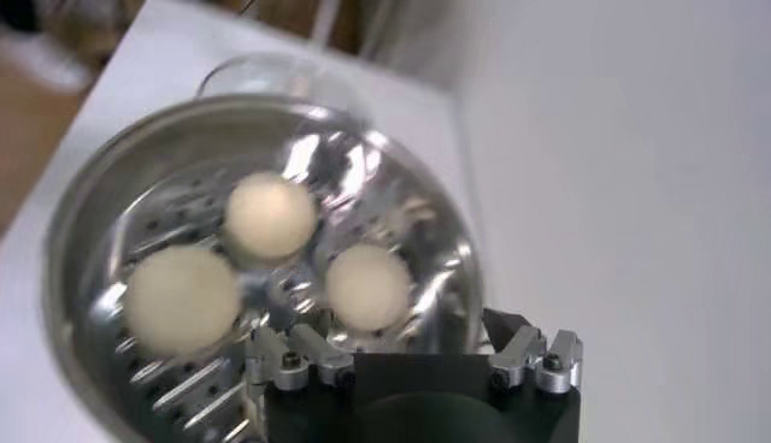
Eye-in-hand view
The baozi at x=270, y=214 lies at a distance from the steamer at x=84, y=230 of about 123 mm.
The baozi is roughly 74 mm across.
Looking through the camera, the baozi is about 329 mm away.
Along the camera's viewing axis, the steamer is 256 mm out.
